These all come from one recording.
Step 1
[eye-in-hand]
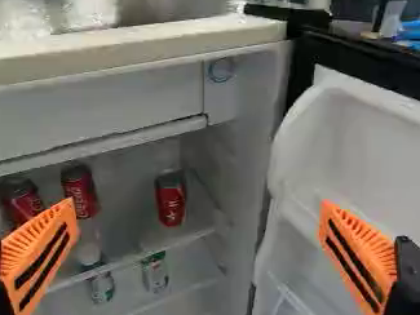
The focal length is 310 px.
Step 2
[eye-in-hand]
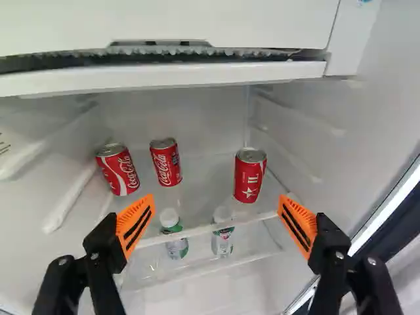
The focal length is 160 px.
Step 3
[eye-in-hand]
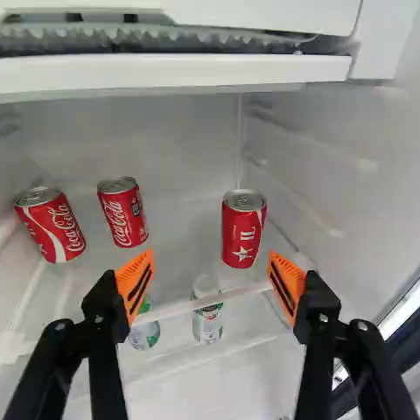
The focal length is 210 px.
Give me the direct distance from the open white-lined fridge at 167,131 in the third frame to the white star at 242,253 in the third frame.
Best guess: 10.8 in.
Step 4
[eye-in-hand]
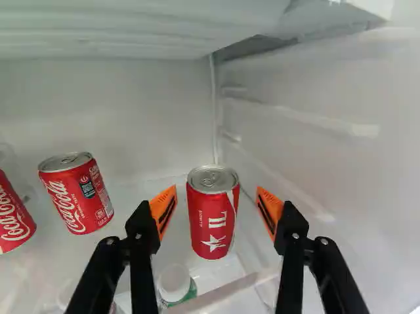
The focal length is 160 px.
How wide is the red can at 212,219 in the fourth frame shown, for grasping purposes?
Something like 2.1 in.
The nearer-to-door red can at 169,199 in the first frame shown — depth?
Roughly 22.1 in from the viewpoint.
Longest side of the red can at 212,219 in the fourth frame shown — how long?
Roughly 4.4 in.
